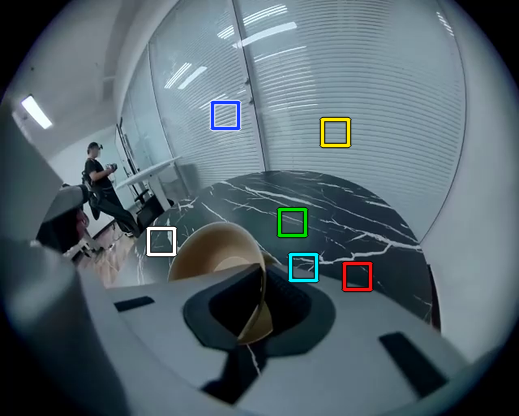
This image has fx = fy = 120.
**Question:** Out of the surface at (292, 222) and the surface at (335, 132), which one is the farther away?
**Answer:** the surface at (335, 132)

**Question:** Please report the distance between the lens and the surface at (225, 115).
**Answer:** 0.627 m

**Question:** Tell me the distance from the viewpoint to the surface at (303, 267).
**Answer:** 0.182 m

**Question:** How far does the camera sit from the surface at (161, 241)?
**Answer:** 0.289 m

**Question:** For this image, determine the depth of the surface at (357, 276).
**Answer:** 0.144 m

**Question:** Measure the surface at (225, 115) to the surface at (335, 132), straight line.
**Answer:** 0.615 m

